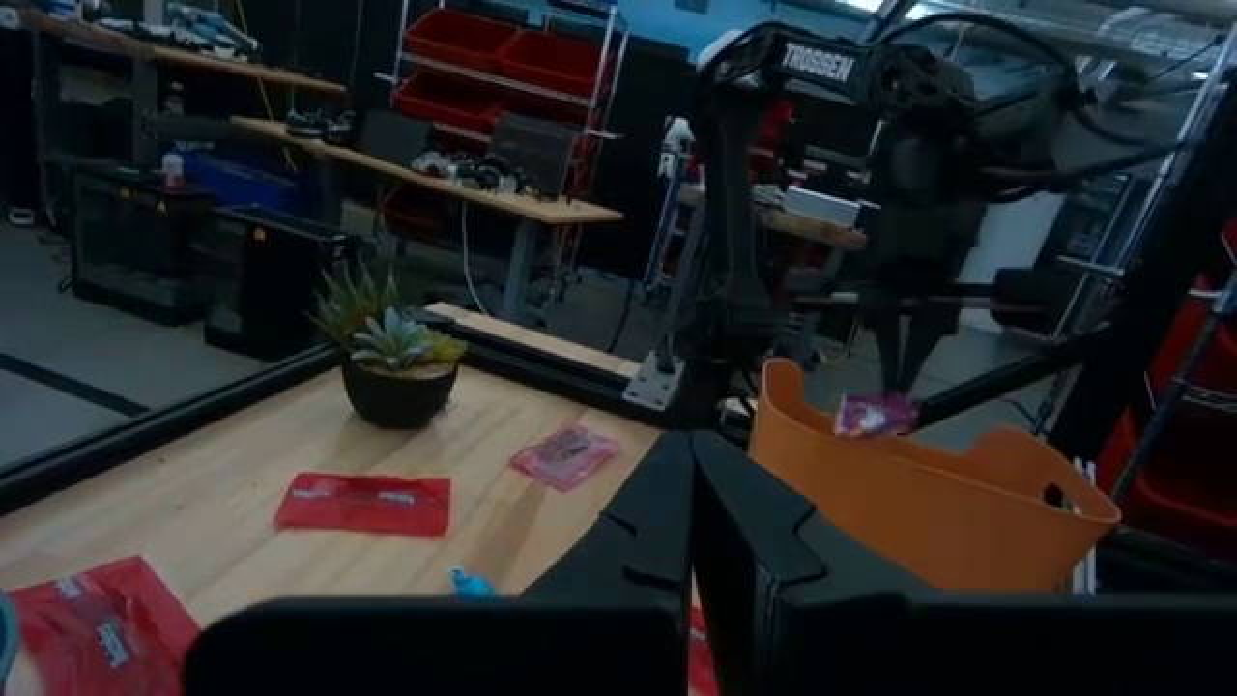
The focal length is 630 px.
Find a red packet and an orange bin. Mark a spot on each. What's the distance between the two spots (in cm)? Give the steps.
Red packet: at (358, 503), depth ≈ 44.5 cm
Orange bin: at (951, 511), depth ≈ 45.7 cm
Offset across the image ≈ 43.1 cm
Depth offset = 45.7 - 44.5 = 1.2 cm
Straight-line distance = √(offset across the image² + depth offset²) = √(43.1² + 1.2²) = 43.1 cm
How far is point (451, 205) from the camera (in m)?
3.193
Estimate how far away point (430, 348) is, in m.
0.533
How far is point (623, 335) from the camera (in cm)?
335.3
